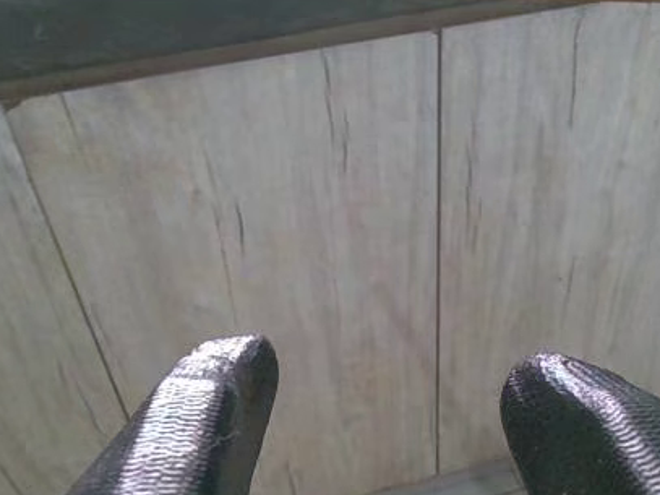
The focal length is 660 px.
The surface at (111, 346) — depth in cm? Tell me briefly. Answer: Depth: 71.6cm.
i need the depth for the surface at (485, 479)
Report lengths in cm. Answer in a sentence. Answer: It's 98.4cm away.
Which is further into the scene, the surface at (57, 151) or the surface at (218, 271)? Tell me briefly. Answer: Farther: the surface at (218, 271)
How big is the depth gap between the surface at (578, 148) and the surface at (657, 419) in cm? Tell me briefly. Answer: Roughly 66.1cm farther from the camera.
